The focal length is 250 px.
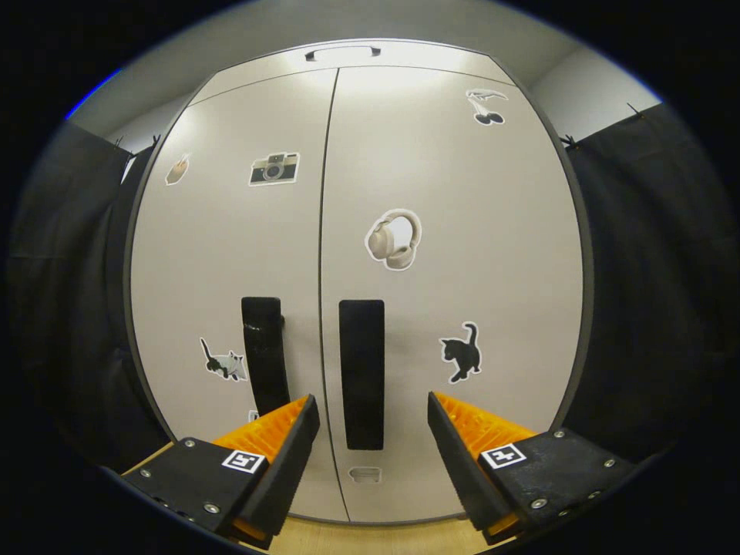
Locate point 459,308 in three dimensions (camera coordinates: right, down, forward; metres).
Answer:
(0.074, 0.029, 0.196)

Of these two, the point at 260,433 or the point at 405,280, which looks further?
the point at 405,280

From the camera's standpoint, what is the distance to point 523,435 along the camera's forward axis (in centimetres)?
7.2

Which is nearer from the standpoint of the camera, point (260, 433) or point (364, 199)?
point (260, 433)

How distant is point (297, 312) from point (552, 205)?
28.2 cm

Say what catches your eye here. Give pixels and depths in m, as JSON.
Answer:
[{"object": "closed shoe cabinet", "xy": [412, 154], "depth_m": 0.213}]

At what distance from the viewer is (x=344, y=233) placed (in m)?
0.205

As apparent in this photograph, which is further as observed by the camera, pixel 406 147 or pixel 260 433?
pixel 406 147

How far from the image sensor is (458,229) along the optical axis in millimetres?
204

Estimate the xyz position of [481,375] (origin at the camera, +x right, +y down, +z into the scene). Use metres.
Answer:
(0.099, 0.098, 0.188)

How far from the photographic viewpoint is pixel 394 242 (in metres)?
0.200

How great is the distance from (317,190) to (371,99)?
0.162 meters

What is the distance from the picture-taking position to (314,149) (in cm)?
21.5

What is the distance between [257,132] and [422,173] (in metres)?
0.196

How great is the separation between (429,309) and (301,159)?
0.201 metres

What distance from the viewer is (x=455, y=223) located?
0.671 feet

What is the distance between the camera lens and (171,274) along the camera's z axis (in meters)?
0.205

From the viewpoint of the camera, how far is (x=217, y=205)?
0.212 meters
